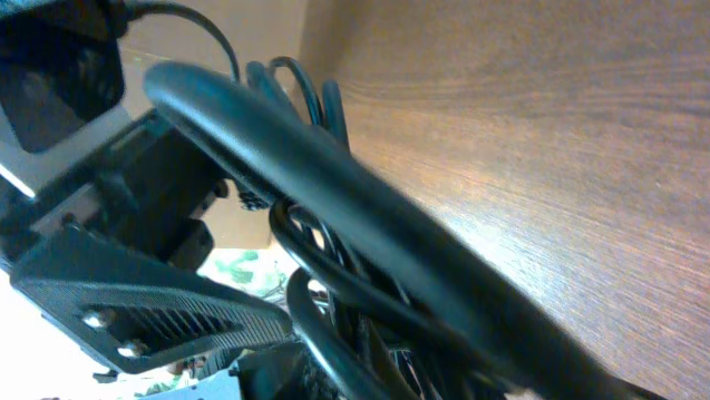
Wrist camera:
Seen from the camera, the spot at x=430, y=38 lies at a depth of 41.6cm.
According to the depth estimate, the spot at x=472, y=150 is 34.6cm from the camera.
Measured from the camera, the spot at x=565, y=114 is 26.8cm away.
